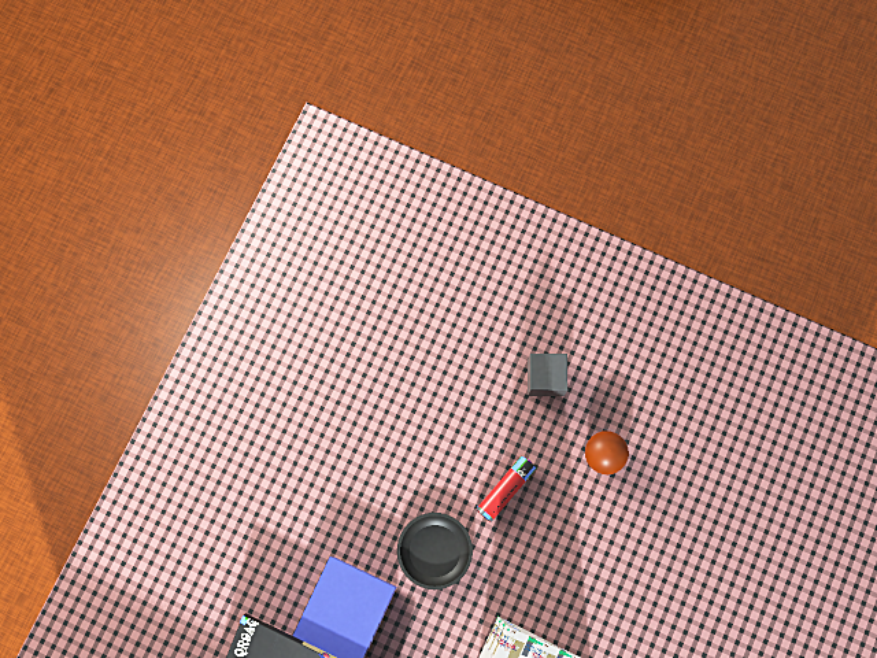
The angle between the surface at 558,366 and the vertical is 90°.
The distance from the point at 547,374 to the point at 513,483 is 10.4 centimeters.
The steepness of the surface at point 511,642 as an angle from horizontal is 62°.
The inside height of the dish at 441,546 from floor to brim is 1.2 centimeters.
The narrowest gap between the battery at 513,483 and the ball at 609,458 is 4.6 centimeters.
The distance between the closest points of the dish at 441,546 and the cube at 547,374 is 13.4 centimeters.
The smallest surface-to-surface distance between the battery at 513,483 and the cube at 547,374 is 5.8 centimeters.
